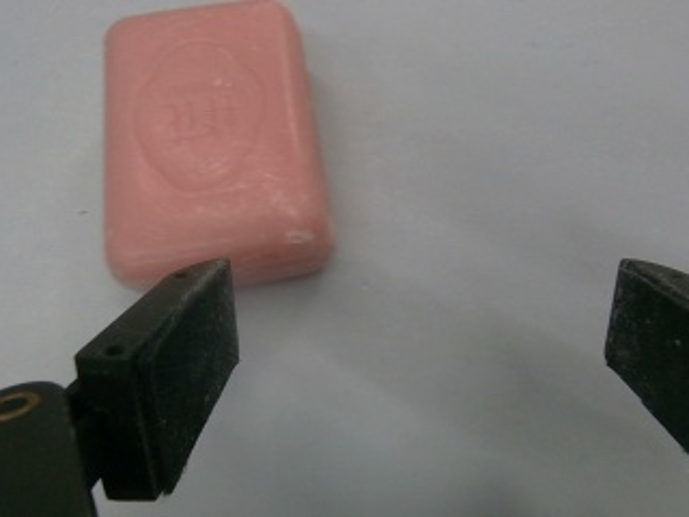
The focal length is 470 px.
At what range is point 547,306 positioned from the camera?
0.396ft

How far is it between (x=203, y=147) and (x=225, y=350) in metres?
0.051

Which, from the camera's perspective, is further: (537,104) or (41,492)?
(537,104)

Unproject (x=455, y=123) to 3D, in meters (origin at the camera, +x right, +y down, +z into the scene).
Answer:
(0.034, -0.041, 0.140)

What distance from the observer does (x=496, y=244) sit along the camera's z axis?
127 mm

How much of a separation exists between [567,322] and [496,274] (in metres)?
0.022

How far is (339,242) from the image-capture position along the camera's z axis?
13.2cm

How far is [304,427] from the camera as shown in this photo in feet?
0.388

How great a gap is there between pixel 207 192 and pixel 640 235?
0.115 meters

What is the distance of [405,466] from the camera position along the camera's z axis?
4.44 inches

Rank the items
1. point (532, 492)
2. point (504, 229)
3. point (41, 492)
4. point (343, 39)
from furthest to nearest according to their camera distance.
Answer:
point (343, 39), point (504, 229), point (532, 492), point (41, 492)

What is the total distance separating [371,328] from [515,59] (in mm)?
97

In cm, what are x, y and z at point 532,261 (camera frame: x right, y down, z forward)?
(5.2, 0.1, 12.5)

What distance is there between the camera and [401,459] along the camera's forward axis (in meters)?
0.113

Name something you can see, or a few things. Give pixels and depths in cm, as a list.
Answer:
- bar [212, 138]: 11.4 cm

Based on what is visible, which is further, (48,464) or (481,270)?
(481,270)

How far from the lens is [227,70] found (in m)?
0.120

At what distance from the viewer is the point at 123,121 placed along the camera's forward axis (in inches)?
4.65
